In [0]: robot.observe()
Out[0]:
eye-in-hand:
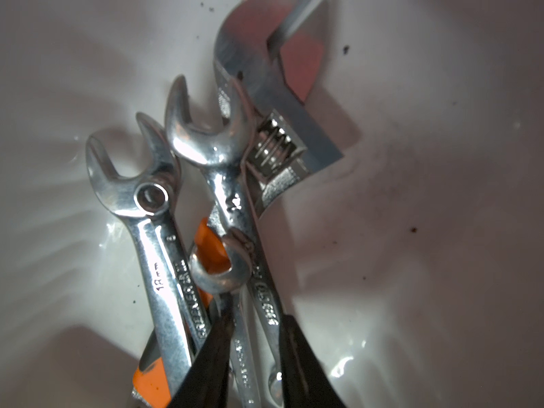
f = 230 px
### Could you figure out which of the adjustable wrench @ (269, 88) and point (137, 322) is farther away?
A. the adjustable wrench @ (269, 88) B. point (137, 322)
B

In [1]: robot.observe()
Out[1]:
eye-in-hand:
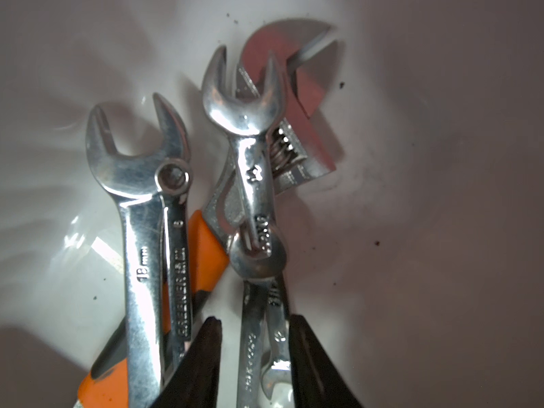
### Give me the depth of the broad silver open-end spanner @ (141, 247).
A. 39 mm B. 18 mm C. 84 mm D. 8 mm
C

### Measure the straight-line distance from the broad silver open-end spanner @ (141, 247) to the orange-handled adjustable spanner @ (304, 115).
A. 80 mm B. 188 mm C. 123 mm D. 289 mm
A

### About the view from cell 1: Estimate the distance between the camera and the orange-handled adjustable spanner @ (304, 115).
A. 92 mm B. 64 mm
A

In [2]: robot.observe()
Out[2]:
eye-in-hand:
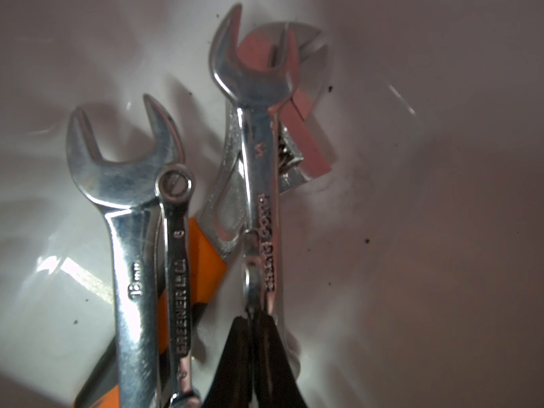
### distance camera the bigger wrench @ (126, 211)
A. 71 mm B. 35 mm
A

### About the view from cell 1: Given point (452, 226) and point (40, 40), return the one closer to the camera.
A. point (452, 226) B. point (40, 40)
B

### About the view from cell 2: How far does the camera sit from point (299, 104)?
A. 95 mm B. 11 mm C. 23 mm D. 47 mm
A

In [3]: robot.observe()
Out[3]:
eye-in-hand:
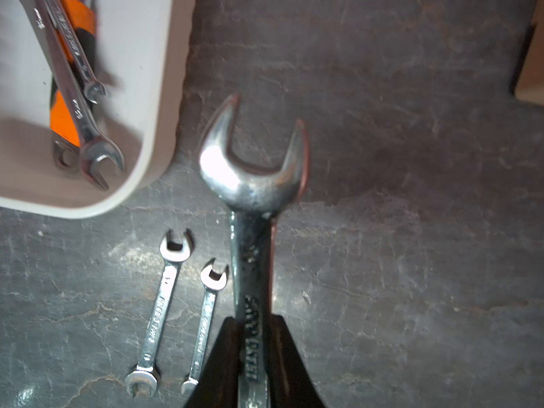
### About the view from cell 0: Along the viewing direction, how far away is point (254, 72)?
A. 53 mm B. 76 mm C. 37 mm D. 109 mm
B

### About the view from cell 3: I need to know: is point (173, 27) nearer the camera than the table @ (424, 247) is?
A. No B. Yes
B

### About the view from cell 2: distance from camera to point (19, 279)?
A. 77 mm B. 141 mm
A

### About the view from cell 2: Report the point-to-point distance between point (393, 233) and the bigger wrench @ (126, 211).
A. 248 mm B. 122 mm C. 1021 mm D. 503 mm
B

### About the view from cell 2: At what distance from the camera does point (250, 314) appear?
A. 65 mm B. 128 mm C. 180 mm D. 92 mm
D

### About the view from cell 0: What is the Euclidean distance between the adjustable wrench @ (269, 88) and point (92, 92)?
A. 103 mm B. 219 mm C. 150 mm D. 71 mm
D

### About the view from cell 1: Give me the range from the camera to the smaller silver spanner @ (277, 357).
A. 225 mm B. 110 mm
B

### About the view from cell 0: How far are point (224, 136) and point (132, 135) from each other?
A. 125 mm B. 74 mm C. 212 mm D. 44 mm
D

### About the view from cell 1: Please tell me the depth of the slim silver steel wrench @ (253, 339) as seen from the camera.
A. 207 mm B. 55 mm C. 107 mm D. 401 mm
C

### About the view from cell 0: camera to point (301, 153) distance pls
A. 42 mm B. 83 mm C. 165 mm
B

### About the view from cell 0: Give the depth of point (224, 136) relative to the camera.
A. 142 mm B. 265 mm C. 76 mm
C

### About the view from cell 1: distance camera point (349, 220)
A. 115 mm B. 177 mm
A

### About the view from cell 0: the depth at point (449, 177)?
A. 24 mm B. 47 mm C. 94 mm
C

